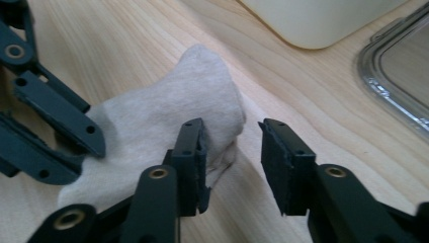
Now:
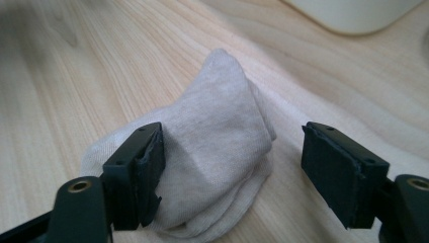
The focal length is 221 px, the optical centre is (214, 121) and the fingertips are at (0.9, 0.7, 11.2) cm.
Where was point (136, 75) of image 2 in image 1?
[102, 56]
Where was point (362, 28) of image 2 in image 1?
[312, 45]
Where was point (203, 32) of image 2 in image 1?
[175, 26]
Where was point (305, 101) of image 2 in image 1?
[262, 98]
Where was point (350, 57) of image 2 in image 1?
[301, 66]
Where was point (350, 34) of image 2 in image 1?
[302, 48]
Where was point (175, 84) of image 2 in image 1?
[144, 70]
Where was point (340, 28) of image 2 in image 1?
[295, 42]
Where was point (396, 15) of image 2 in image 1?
[337, 38]
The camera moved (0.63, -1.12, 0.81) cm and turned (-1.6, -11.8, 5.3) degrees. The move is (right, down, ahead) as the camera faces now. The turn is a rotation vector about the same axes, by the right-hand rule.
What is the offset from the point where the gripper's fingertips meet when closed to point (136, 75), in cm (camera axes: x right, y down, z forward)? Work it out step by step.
Same point in image 1: (102, 56)
Lens distortion: small
Corrected for the turn = (102, 56) rotated by (1.6, 11.8, -5.3) degrees = (149, 63)
Shift in x = 149 - 136 = 13 px
Pixels from centre = 149 - 214 = -65 px
Depth = (focal length * move right - pixels from centre * move ahead) / shift = (221 * 0.63 - (-65) * 0.81) / 13 = (139.23 - (-52.65)) / 13 = 191.88 / 13 = 14.8 cm
Right of the camera = (x - centre x) * depth / focal length = (136 - 214) * 14.8 / 221 = -5.2 cm
Down from the camera = (y - centre y) * depth / focal length = (75 - 121) * 14.8 / 221 = -3.1 cm
From the fingertips = (right, down, depth) - fingertips = (-5.2, -3.1, 14.8) - (0.9, 0.7, 11.2) = (-6.1, -3.8, 3.6) cm
Between the fingers? no
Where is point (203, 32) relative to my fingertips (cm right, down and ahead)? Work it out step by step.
Same point in image 1: (175, 26)
Lens distortion: small, but the parallax is too slight for a reliable depth
Depth ≈ 16.1 cm
Right of the camera = (x - centre x) * depth / focal length = (203 - 214) * 16.1 / 221 = -0.8 cm
Down from the camera = (y - centre y) * depth / focal length = (32 - 121) * 16.1 / 221 = -6.5 cm
From the fingertips = (right, down, depth) - fingertips = (-0.8, -6.5, 16.1) - (0.9, 0.7, 11.2) = (-1.7, -7.2, 4.9) cm
Between the fingers? no
